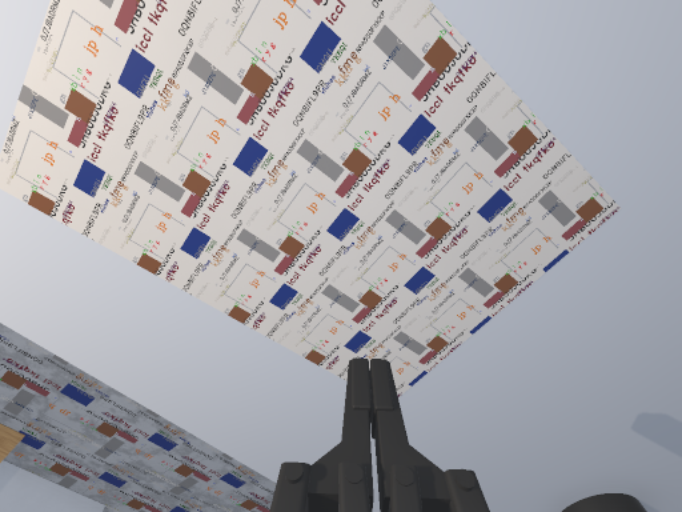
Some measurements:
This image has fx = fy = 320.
Operator: From the fingertips, how far forward (along the gripper axis) is the sheet of paper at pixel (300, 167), in centimeters? Reply in plain English.
Robot: 8.9 centimeters from the fingertips.
Operator: Project the fingertip-to-spot at pixel (506, 496) vector onto the approach axis: how long is it, in centimeters? Reply in plain English.
Robot: 10.5 centimeters along the approach axis.
Operator: Is the sheet of paper on the gripper's line, within 3 centimeters? (Y/N)
Robot: N
